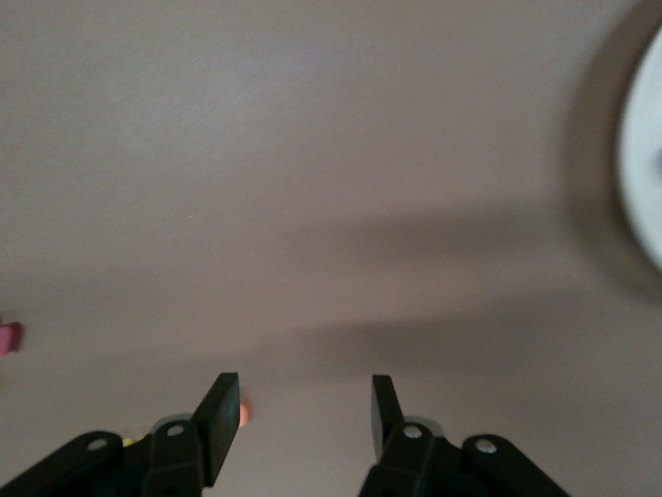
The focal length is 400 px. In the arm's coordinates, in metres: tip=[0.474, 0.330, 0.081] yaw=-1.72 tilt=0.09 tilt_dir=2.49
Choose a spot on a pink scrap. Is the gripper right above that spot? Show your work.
Pink scrap: at (7, 338)
Spot straight below the gripper: (320, 318)
Gap right in the image ≈ -0.200 m
Gap up in the image ≈ -0.011 m
Image right, in the arm's axes = (cos(yaw), sin(yaw)) = (cos(-1.72), sin(-1.72)) = (-0.149, -0.989)
Image up, in the arm's axes = (-sin(yaw), cos(yaw)) = (0.989, -0.149)
Move = gap right · image right + gap up · image up = -0.200 · (-0.149, -0.989) + (-0.011) · (0.989, -0.149) = (0.019, 0.199) m
Goal = tip + move = (0.474, 0.330) + (0.019, 0.199) = (0.493, 0.529) m
Distance to move = √(0.019² + 0.199²) = 0.200 m
Lined up (within 0.02 m)? 0.200 ≥ 0.02, so no
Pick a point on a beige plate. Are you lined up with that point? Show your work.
Beige plate: at (645, 185)
Spot straight below the gripper: (320, 318)
Gap right in the image ≈ 0.180 m
Gap up in the image ≈ 0.082 m
Image right, in the arm's axes = (cos(yaw), sin(yaw)) = (cos(-1.72), sin(-1.72)) = (-0.149, -0.989)
Image up, in the arm's axes = (-sin(yaw), cos(yaw)) = (0.989, -0.149)
Move = gap right · image right + gap up · image up = 0.180 · (-0.149, -0.989) + 0.082 · (0.989, -0.149) = (0.054, -0.190) m
Goal = tip + move = (0.474, 0.330) + (0.054, -0.190) = (0.528, 0.140) m
Distance to move = √(0.054² + (-0.190)²) = 0.198 m
Lined up (within 0.02 m)? 0.198 ≥ 0.02, so no
